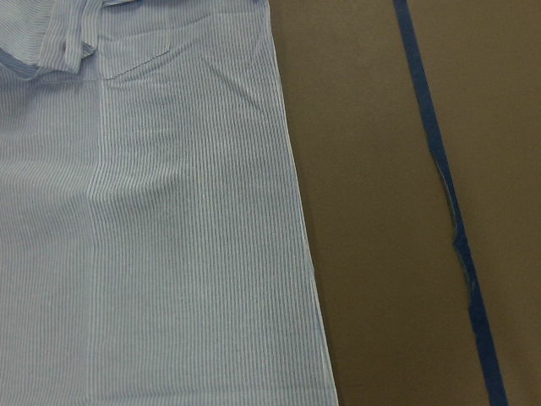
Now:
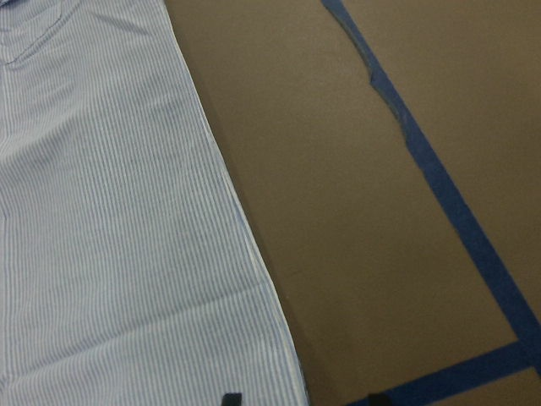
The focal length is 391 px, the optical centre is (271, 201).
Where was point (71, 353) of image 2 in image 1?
[150, 394]
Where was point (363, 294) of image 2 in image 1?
out of view
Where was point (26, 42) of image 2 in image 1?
[129, 62]
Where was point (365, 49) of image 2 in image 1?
[455, 209]
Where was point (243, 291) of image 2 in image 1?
[310, 388]
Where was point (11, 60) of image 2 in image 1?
[110, 76]
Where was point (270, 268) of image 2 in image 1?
[335, 376]
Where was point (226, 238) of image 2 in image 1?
[304, 340]
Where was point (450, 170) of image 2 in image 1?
[495, 343]
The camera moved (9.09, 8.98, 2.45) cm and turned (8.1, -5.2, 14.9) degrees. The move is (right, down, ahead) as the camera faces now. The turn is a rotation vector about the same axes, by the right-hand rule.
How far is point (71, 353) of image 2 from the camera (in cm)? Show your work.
Match in image 1: (150, 394)
Lens distortion: small
Without the rotation = (150, 394) rotated by (-8.1, 5.2, -14.9) degrees = (243, 486)
Parallax in x = 243 − 71 = 172 px
Pixels from centre = 243 − 271 = -28 px
Depth = (focal length × move right − pixels from centre × move ahead) ÷ parallax = (391 × 9.09 − (-28) × 2.45) ÷ 172 = (3554.19 − (-68.6)) ÷ 172 = 3622.79 ÷ 172 = 21.1 cm
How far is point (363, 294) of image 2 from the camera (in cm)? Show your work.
Match in image 1: out of view, so can't triangulate
Depth ≈ 17.5 cm
